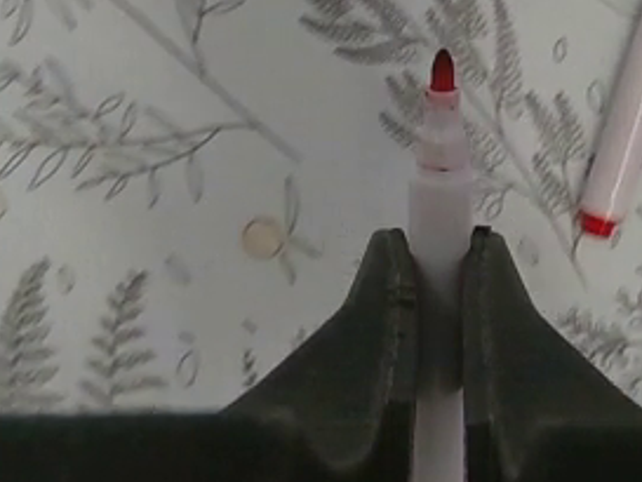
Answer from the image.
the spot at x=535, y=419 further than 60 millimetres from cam Yep
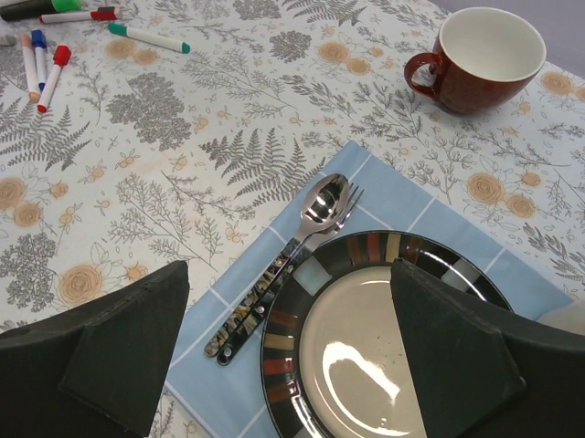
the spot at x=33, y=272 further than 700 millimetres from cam Nope
